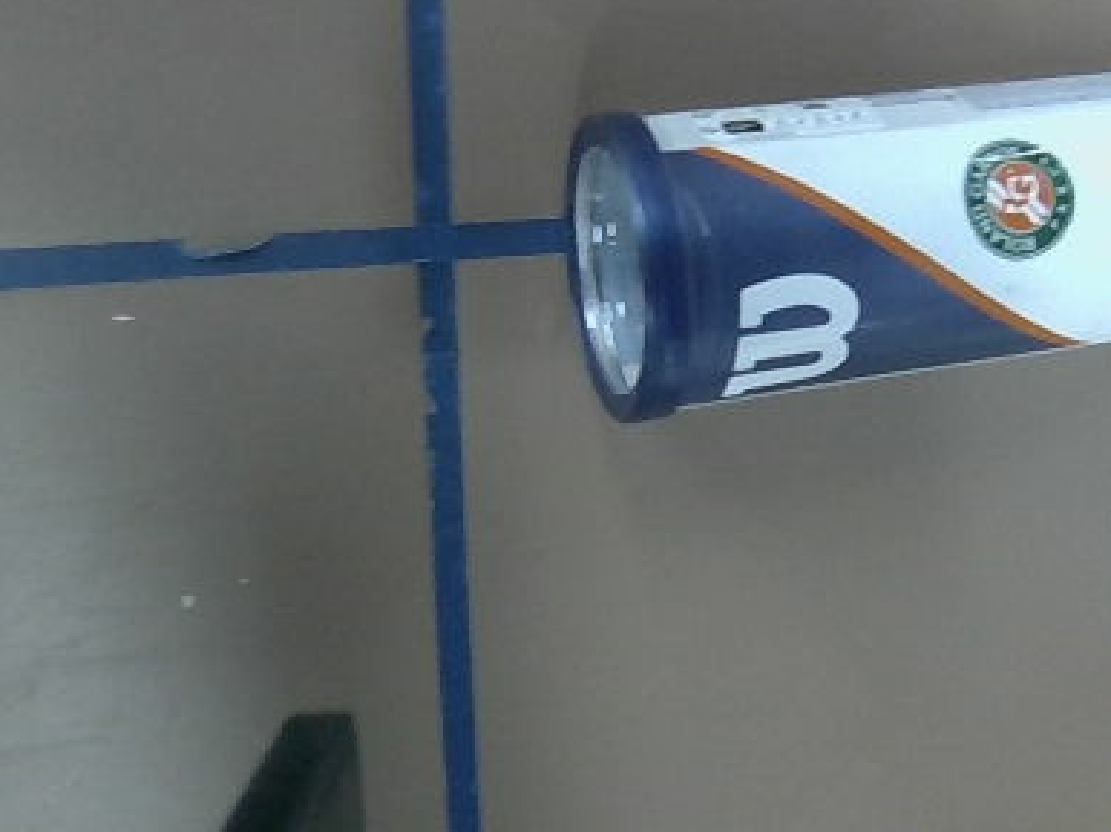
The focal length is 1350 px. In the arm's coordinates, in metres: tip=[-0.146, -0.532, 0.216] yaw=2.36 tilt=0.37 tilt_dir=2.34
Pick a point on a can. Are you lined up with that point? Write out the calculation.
Can: at (844, 237)
Spot straight below the gripper: (425, 390)
Offset right in the picture ≈ 0.086 m
Offset up in the picture ≈ 0.044 m
Picture right, in the arm's axes = (cos(yaw), sin(yaw)) = (cos(2.36), sin(2.36)) = (-0.710, 0.704)
Picture up, in the arm's axes = (-sin(yaw), cos(yaw)) = (-0.704, -0.710)
Move = offset right × picture right + offset up × picture up = 0.086 × (-0.710, 0.704) + 0.044 × (-0.704, -0.710) = (-0.092, 0.029) m
Target = tip + move = (-0.146, -0.532) + (-0.092, 0.029) = (-0.238, -0.503) m
Distance to move = √((-0.092)² + 0.029²) = 0.096 m
Lined up (within 0.02 m)? 0.096 ≥ 0.02, so no
